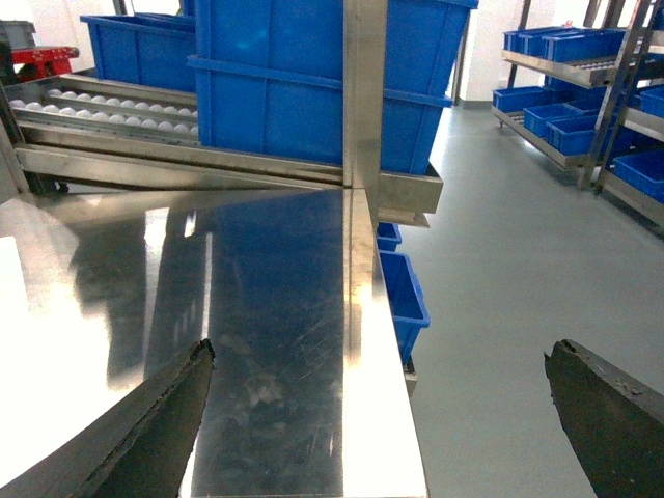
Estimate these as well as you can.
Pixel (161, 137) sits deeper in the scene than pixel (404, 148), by 5.1 in.
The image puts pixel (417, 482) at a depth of 11.0 in.
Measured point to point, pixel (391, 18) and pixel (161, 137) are 22.0 in apart.
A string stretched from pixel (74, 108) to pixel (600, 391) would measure 49.1 in.
